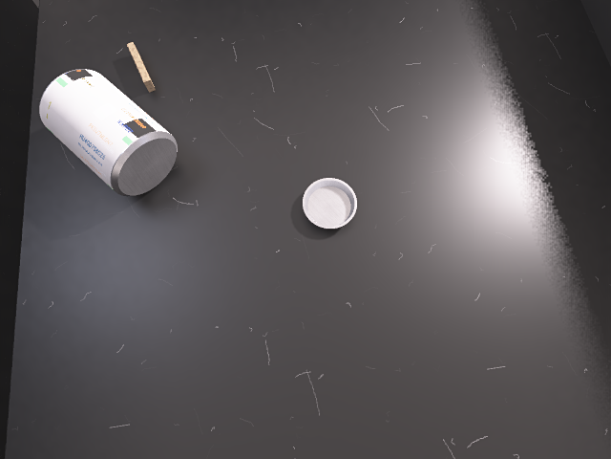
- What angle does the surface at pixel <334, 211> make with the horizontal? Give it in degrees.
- ~0°.
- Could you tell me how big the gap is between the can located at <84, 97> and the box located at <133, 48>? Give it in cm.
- ~3.1 cm.
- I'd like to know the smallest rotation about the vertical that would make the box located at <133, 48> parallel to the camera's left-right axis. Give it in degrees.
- ~63°.
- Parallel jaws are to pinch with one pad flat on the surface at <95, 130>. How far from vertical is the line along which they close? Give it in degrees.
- ~16°.
